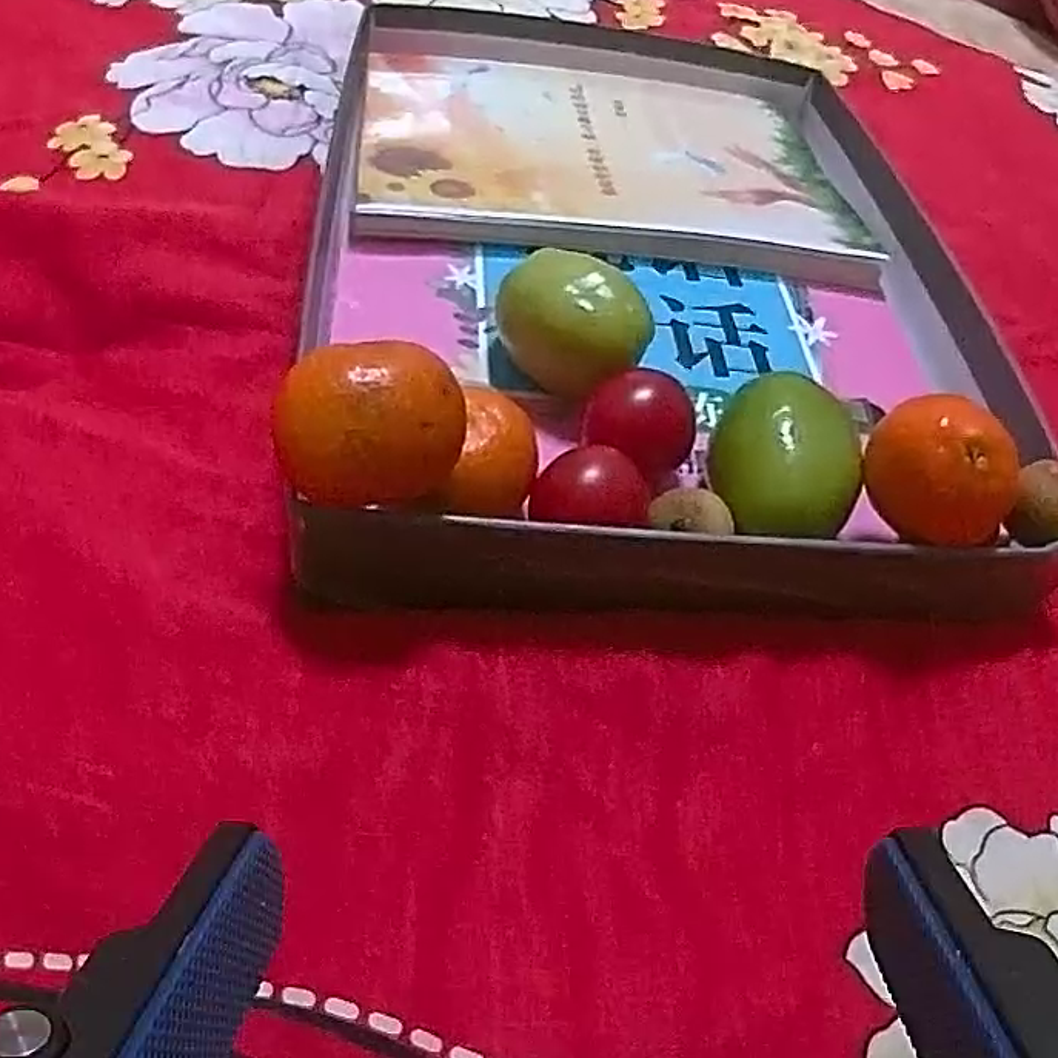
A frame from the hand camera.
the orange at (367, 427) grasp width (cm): 4.0
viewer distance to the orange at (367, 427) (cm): 18.4
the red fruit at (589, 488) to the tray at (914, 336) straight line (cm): 18.1
